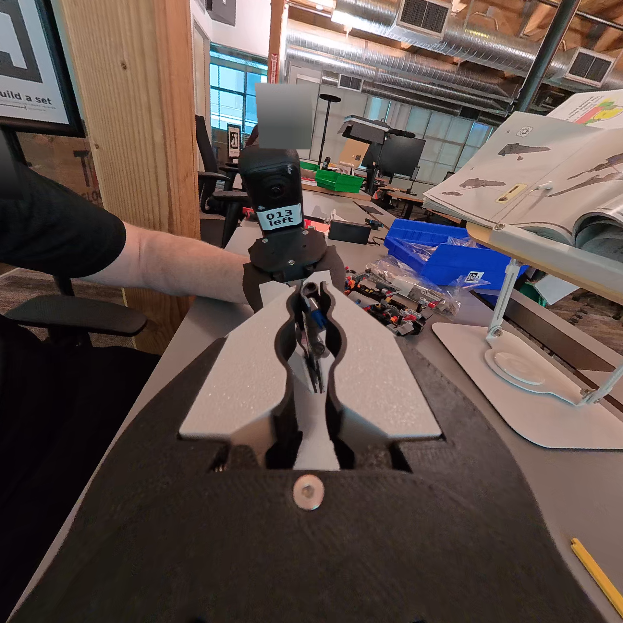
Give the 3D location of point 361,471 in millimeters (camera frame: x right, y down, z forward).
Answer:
(10, 33, 54)

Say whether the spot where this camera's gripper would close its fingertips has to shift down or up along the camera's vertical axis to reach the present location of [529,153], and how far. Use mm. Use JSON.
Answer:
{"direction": "up", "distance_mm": 225}

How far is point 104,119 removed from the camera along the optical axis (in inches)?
21.25

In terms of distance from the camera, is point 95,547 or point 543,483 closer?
point 95,547

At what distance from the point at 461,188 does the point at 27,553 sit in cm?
70.0

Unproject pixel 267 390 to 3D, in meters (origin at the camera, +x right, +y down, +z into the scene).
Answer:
(-0.013, 0.022, 0.074)

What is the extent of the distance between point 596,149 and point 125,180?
0.84 meters

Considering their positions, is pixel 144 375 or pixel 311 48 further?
pixel 311 48

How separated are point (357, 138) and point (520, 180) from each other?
5.613 feet

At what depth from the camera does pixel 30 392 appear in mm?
294

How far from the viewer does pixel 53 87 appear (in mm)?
564

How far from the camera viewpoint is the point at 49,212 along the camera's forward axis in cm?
29.3

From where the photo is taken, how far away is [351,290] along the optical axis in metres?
0.43

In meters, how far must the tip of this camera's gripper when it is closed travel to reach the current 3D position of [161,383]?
0.20

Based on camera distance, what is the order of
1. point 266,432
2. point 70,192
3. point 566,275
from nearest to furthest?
1. point 266,432
2. point 566,275
3. point 70,192

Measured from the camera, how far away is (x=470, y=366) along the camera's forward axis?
1.203ft

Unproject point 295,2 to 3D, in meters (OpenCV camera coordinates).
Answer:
(-0.258, -4.971, 4.200)

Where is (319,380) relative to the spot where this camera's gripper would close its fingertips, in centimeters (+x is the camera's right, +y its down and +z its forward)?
(0.5, 6.0, 2.1)

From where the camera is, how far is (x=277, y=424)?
7.0 cm

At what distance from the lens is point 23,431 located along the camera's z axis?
0.901 ft

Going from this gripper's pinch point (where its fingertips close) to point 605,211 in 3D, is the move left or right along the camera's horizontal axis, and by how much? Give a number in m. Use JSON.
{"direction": "right", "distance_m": 0.255}

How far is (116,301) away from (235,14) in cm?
574.1

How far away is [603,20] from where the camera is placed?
3127 mm

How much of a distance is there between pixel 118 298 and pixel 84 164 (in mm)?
1591

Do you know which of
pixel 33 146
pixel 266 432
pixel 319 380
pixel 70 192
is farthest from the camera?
pixel 33 146

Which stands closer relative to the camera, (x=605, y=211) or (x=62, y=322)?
(x=605, y=211)

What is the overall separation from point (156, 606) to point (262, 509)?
0.70 inches
